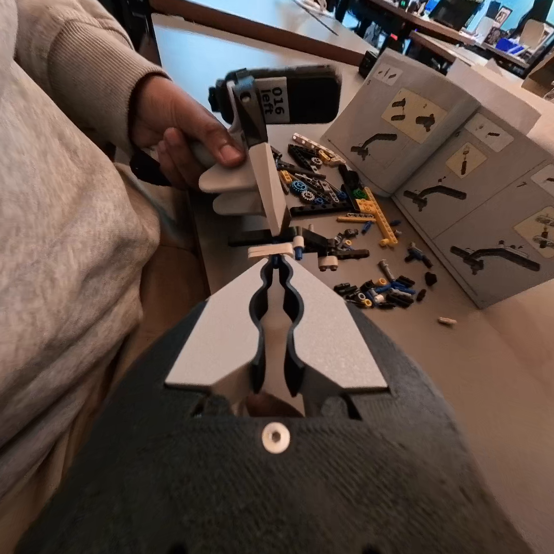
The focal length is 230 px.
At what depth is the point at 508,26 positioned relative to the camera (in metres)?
3.965

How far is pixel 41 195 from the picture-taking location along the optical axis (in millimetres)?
120

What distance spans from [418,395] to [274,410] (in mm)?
113

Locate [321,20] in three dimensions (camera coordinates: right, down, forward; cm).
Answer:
(17.3, -98.2, 88.9)

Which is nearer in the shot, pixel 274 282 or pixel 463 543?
pixel 463 543

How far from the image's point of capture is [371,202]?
0.309 m

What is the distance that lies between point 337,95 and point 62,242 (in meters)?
0.245

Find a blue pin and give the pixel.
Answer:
[274,260]

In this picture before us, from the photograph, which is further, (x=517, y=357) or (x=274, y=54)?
(x=274, y=54)

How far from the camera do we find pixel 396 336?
0.210 metres

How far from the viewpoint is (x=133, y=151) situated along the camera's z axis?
22.6 cm

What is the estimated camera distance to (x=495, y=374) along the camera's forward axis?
21.3cm

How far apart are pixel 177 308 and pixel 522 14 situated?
699.8 centimetres

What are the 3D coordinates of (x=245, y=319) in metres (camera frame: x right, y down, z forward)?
(-0.011, 0.016, 0.086)

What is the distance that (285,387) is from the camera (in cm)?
16.2

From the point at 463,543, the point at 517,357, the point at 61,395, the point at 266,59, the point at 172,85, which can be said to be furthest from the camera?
the point at 266,59

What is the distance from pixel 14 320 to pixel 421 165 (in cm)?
40.2

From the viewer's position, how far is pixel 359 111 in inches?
13.57

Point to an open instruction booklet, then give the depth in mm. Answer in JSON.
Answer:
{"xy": [449, 168], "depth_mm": 280}
